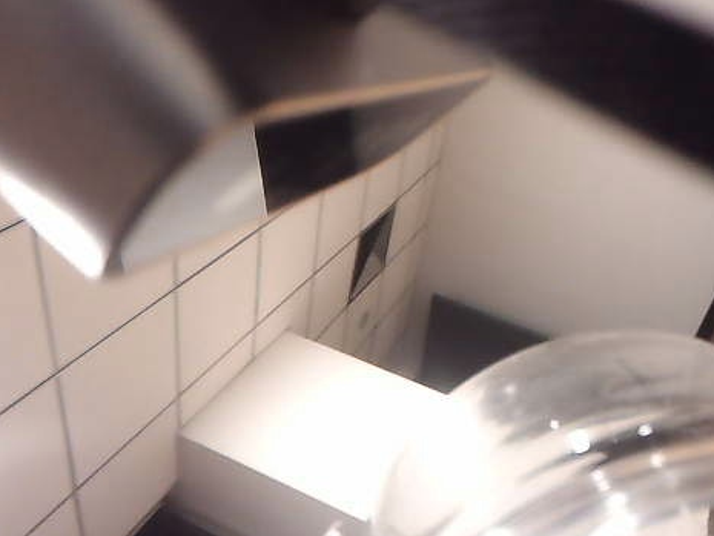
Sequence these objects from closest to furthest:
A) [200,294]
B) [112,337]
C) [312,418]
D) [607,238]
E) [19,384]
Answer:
[19,384]
[112,337]
[200,294]
[312,418]
[607,238]

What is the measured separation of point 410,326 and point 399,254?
2.883ft

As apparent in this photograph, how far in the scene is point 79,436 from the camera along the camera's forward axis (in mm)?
2313

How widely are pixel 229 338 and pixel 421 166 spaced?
6.229ft

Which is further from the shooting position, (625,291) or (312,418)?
(625,291)

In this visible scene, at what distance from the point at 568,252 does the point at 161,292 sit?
2849 mm

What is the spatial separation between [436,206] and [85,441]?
2894 mm

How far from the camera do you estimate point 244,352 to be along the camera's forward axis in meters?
3.15

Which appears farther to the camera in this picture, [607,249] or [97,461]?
[607,249]

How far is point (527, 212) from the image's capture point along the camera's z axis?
443.5cm

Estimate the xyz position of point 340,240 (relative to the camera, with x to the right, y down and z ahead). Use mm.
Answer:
(-87, -143, 3633)

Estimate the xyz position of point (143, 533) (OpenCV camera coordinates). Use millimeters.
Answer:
(-871, 1092, 2940)

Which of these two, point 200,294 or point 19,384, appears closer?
point 19,384

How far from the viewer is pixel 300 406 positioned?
3205mm

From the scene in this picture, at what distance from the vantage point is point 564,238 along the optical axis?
439.8 centimetres

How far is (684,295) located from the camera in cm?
419.9

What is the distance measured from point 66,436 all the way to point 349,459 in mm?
1254

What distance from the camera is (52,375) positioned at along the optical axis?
2099 millimetres

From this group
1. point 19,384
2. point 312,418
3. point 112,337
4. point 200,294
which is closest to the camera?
point 19,384

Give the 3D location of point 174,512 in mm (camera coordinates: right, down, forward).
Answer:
(-795, 1070, 3123)

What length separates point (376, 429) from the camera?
128.43 inches

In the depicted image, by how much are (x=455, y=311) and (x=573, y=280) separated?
90.3 centimetres

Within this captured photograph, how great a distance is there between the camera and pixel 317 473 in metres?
3.00
